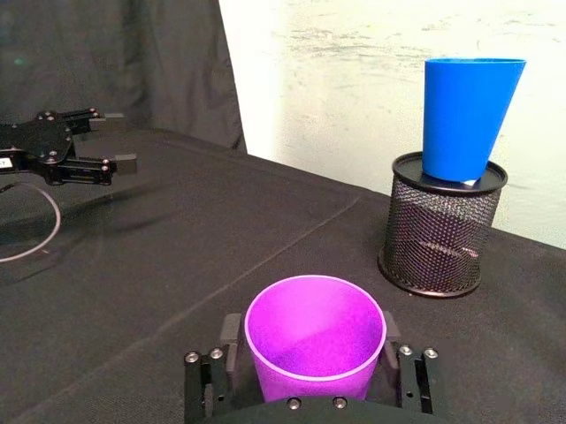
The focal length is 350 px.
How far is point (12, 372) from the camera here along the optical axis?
0.230 meters

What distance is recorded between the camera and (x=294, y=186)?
496mm

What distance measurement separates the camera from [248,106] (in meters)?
1.012

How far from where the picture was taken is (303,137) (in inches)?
35.49

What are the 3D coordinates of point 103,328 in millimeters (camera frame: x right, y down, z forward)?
(-137, 88, 263)

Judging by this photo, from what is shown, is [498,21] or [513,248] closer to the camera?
[513,248]

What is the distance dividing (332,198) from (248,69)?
2.119 ft

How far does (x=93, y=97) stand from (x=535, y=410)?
0.842 m

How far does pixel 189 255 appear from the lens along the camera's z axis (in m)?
0.347

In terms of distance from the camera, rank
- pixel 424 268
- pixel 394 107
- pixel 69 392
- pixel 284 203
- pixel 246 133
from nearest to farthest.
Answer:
pixel 69 392
pixel 424 268
pixel 284 203
pixel 394 107
pixel 246 133

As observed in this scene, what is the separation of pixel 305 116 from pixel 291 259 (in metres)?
0.606

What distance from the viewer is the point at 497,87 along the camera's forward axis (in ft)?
0.713

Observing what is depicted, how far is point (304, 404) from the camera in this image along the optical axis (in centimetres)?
10.3

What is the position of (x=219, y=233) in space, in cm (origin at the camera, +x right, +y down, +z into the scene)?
(-6.9, 2.3, 38.5)

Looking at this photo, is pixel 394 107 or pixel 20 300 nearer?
pixel 20 300

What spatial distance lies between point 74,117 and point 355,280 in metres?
0.327

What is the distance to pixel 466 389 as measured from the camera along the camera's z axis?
21.1 cm

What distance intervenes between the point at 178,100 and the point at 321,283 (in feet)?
2.607

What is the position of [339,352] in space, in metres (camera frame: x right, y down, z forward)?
(0.028, 0.069, 0.171)

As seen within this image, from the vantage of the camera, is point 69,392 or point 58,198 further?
point 58,198

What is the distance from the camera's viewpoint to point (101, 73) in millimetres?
725

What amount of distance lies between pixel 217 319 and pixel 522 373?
21.0 centimetres

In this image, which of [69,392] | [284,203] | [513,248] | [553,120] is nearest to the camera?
[69,392]
